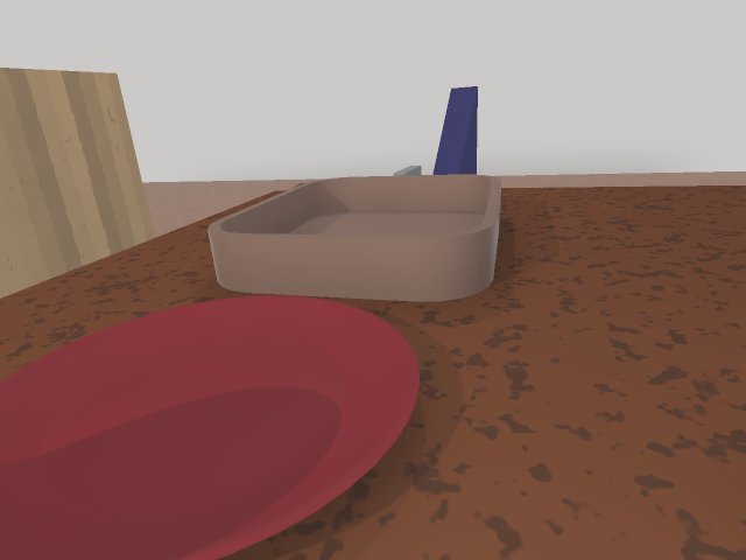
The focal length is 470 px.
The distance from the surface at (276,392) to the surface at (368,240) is 0.120 m.
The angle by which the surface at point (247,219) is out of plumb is 0°.
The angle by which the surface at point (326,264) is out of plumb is 0°.
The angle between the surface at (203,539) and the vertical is 69°.
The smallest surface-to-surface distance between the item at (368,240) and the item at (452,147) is 0.072 m.
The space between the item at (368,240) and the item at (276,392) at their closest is 0.032 m.
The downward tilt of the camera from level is 20°.
